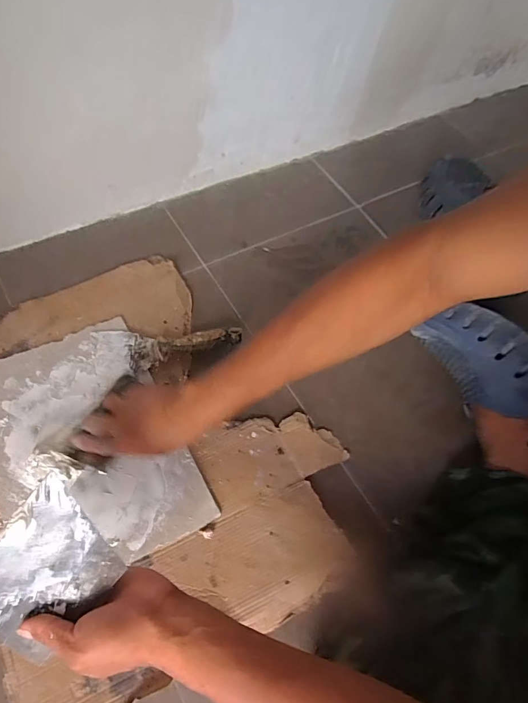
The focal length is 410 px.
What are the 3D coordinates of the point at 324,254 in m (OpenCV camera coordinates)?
(0.079, -0.134, 0.754)

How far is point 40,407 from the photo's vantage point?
491 mm

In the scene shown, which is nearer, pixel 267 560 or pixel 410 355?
pixel 267 560

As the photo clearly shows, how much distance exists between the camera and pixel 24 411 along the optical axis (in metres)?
0.482

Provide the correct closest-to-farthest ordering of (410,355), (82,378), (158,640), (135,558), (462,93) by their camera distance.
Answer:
(158,640)
(135,558)
(82,378)
(410,355)
(462,93)

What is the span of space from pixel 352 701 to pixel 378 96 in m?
0.992

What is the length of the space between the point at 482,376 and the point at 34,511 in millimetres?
530

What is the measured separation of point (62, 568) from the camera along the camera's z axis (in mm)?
273

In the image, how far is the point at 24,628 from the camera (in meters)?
0.249

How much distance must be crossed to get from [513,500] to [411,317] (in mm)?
249

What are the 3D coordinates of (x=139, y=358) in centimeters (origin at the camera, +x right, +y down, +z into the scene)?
(-18.3, 2.2, 56.0)

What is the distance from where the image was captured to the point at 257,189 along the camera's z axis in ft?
2.667

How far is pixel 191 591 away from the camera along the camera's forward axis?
40.8 cm

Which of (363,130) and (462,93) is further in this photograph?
(462,93)

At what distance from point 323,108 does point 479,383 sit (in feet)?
1.912

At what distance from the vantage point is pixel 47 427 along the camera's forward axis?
18.77 inches

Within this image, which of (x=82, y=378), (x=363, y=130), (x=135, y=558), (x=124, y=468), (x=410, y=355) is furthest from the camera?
(x=363, y=130)

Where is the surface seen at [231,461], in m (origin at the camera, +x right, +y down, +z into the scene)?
(-0.049, 0.151, 0.509)

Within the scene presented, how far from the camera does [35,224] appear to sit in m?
0.684

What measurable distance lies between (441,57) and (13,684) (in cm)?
124.2

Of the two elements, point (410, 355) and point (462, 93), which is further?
point (462, 93)

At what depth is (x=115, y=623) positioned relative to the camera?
0.796ft

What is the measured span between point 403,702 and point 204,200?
72.2cm
